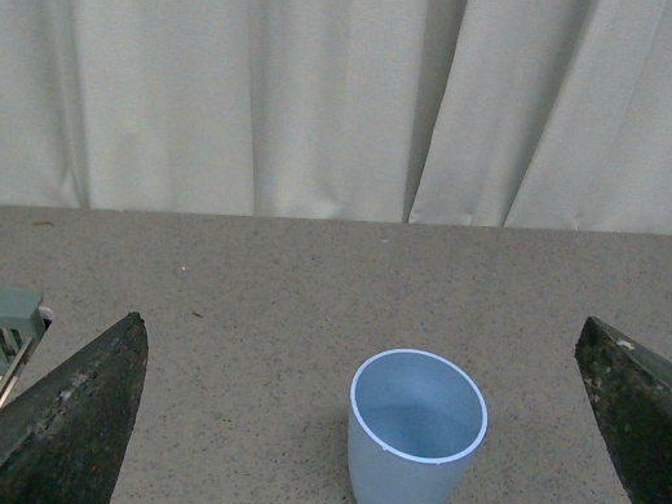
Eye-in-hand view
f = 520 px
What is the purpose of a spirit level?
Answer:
A spirit level shows whether a surface is perfectly horizontal or vertical.
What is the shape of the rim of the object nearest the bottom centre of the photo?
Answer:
Circular
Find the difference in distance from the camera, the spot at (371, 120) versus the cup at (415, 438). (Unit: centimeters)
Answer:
21.6 centimetres.
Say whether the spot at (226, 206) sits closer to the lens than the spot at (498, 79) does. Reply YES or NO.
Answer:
NO.
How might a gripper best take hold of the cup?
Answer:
Gently, by its sides or rim
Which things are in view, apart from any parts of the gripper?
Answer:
A pale blue cup, part of a grey-green slatted object, a pale curtain and a grey-brown surface
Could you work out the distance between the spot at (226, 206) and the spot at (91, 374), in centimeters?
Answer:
58.1 centimetres.
